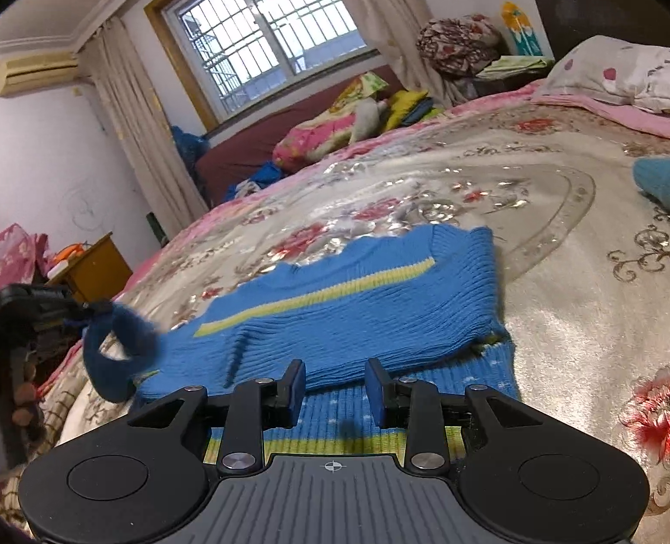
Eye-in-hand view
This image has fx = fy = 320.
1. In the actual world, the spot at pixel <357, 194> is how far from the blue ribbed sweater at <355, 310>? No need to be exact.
36 cm
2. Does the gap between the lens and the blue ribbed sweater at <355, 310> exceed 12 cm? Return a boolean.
true
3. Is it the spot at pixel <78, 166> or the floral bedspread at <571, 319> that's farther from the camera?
the spot at pixel <78, 166>
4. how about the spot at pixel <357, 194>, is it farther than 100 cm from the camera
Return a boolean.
false
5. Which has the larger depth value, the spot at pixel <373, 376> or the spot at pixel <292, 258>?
the spot at pixel <292, 258>
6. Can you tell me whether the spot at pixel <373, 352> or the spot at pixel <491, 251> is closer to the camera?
the spot at pixel <373, 352>
